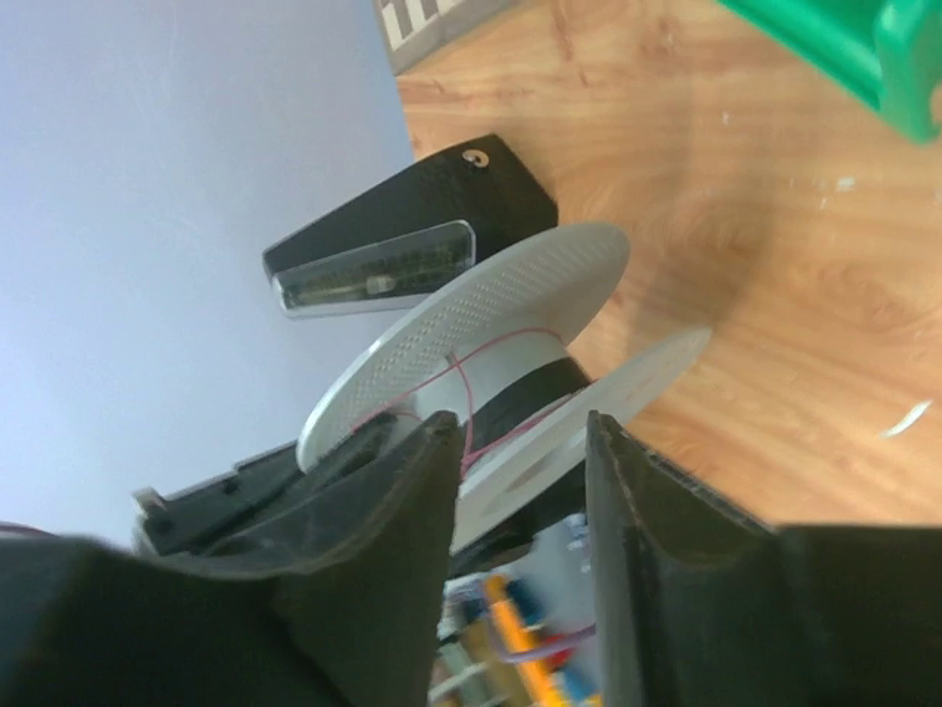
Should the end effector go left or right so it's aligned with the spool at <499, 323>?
left
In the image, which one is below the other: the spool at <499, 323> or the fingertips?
the fingertips
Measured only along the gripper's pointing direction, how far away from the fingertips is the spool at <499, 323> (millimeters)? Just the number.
112
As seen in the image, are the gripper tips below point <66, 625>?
no
